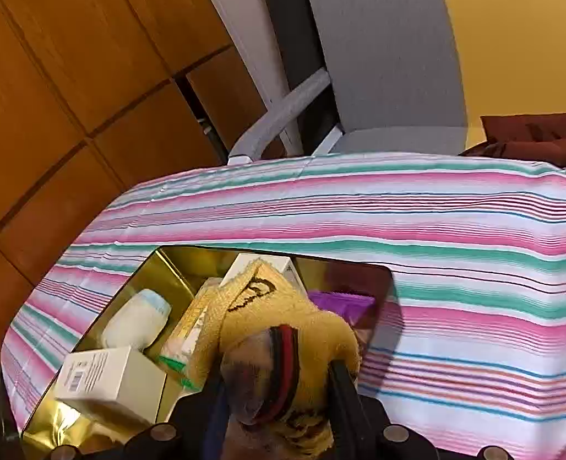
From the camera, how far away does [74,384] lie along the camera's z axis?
22.3cm

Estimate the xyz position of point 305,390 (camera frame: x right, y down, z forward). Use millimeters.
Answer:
(7, 52, 101)

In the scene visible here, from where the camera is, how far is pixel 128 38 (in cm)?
86.1

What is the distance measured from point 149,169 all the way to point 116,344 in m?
0.80

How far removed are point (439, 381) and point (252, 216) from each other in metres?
0.29

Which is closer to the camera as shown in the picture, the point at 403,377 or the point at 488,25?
the point at 403,377

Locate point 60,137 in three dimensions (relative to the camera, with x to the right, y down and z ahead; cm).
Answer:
(-57.9, -26.8, 73.4)

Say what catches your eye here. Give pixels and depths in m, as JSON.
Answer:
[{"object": "gold tin", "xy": [147, 274], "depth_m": 0.343}, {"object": "yellow sock", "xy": [278, 334], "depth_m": 0.106}, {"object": "striped cloth", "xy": [498, 279], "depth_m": 0.212}, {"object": "chair", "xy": [471, 32], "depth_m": 0.592}]

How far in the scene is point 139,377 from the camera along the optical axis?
22.7cm

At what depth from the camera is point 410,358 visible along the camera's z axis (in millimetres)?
198

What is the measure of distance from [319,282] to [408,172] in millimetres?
185

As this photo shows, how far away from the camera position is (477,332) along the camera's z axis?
0.621 ft

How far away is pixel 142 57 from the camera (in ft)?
2.99

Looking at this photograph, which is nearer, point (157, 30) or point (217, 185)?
point (217, 185)

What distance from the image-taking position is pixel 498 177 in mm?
291

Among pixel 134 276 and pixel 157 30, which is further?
pixel 157 30

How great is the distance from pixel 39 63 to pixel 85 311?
2.348 ft

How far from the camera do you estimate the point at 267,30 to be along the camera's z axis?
3.756 feet
